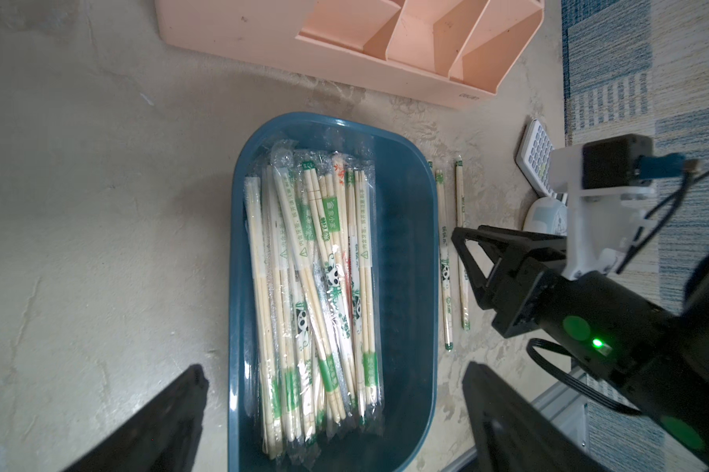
fingers to the peach file organizer at 437,51 how far 289 mm
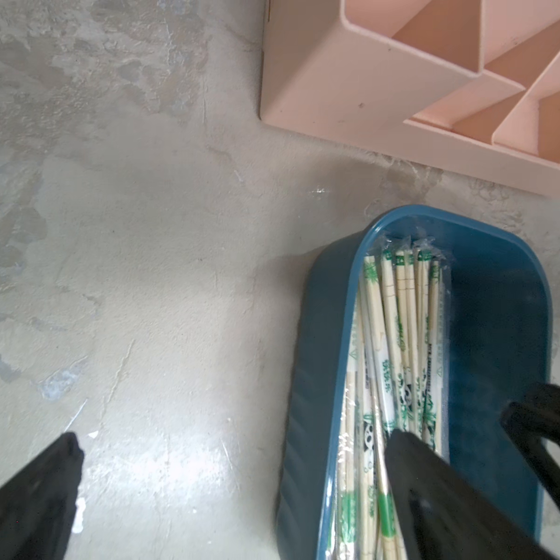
fingers to the peach file organizer at 522,94 how far 262 mm
